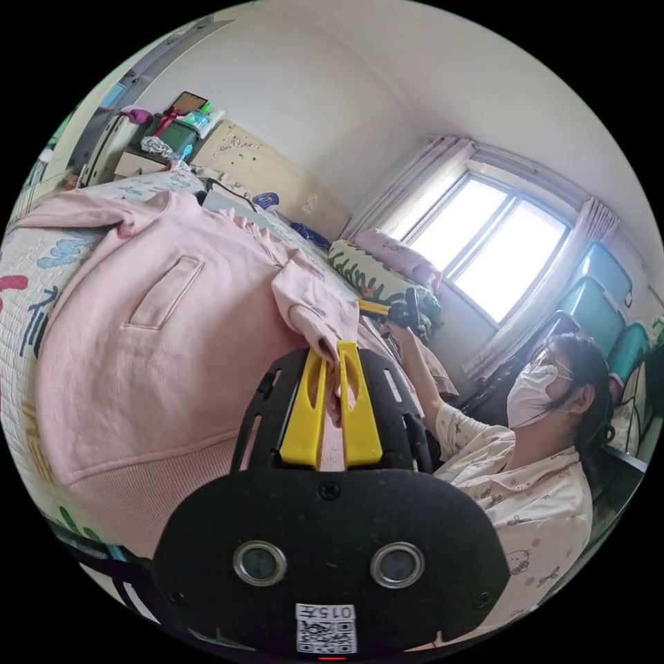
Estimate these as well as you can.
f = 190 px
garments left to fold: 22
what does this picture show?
a gripper with yellow fingers is holding part of a pink garment laid out on a bed, with a person in a face mask sitting beside it.
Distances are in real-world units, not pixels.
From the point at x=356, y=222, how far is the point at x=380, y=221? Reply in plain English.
It's about 0.40 m.
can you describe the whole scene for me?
it's a bedroom seen through a fisheye lens, with a pink long-sleeved top spread out on a bed and a black and yellow gripper pinching it. a person wearing glasses and a white mask is on the right, holding another gripper with yellow fingers. behind them there's a bright window with curtains, some teal storage bins and bedding piled on the bed.
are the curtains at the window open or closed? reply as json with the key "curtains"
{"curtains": "open"}
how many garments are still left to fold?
there are 22 garments left to fold.
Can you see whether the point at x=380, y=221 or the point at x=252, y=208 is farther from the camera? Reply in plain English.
Farther: the point at x=380, y=221
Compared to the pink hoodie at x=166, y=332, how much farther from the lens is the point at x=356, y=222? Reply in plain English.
Estimated 2.11 m.
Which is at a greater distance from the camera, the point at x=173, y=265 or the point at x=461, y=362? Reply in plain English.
The point at x=461, y=362.
